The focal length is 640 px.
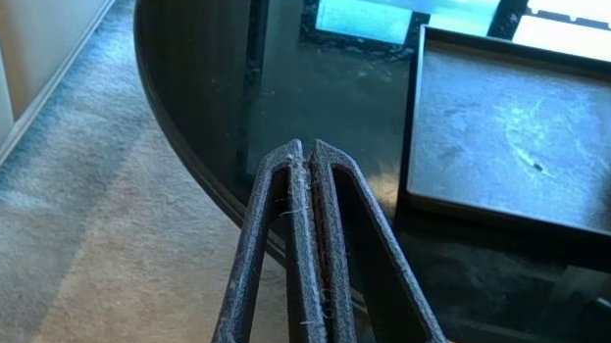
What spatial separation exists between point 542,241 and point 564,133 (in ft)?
0.438

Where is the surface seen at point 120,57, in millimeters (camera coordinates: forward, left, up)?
(1320, 391, 238)

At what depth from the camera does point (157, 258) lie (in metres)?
0.978

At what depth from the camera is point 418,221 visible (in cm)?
50.1

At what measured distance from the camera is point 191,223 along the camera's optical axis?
1.034 metres

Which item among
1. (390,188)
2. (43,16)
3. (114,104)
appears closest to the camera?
(390,188)

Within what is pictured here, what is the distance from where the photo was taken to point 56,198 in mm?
1041

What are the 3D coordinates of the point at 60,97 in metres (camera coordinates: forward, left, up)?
(1.223, 0.483, 0.144)

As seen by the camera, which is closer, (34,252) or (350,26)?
(350,26)

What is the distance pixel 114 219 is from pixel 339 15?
1.756 ft

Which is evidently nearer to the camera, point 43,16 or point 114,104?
point 43,16

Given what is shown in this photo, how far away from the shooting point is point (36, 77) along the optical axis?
0.959m

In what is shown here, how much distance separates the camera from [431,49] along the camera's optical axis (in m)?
0.663

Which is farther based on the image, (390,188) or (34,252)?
(34,252)

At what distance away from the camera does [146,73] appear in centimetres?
58.9

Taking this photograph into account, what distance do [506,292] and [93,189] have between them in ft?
2.577

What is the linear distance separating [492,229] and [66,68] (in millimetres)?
825

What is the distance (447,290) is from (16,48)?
709mm

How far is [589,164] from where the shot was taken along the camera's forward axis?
567 mm

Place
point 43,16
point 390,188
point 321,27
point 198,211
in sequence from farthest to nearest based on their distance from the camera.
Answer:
point 198,211 > point 43,16 > point 321,27 > point 390,188

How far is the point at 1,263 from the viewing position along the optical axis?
937mm

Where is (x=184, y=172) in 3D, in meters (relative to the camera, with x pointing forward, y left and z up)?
(1.112, 0.215, -0.004)

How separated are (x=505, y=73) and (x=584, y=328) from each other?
0.283 metres
